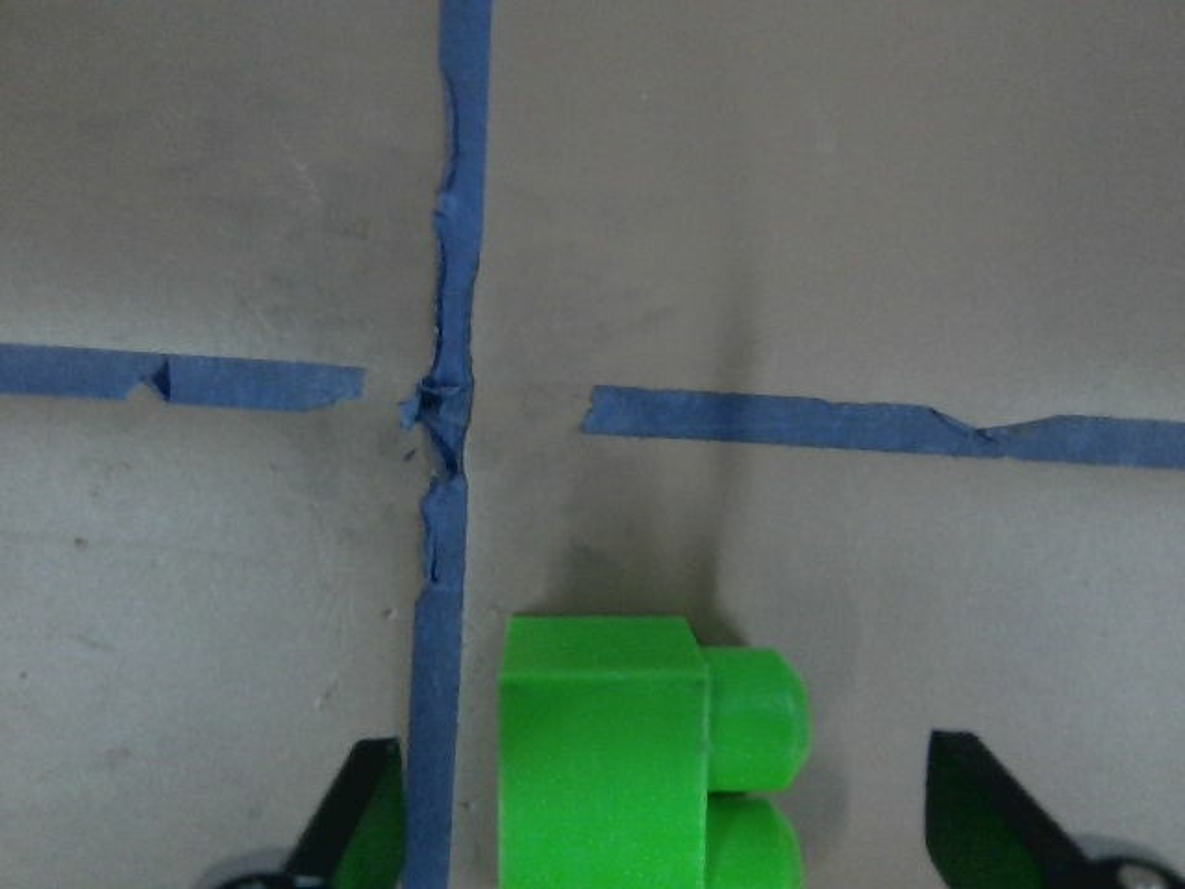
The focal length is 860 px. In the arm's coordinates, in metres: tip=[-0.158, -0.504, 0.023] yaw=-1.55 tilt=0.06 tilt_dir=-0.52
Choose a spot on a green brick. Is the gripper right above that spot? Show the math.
Green brick: at (619, 749)
Where the gripper would land: (659, 754)
Error right in the picture ≈ -0.008 m
Error up in the picture ≈ 0.004 m
Picture right, in the arm's axes = (cos(yaw), sin(yaw)) = (cos(-1.55), sin(-1.55)) = (0.021, -1.000)
Picture up, in the arm's axes = (-sin(yaw), cos(yaw)) = (1.000, 0.021)
Move = error right × picture right + error up × picture up = -0.008 × (0.021, -1.000) + 0.004 × (1.000, 0.021) = (0.004, 0.008) m
Target = tip + move = (-0.158, -0.504) + (0.004, 0.008) = (-0.154, -0.496) m
Distance to move = √(0.004² + 0.008²) = 0.009 m
Lined up (within 0.02 m)? 0.009 < 0.02, so yes
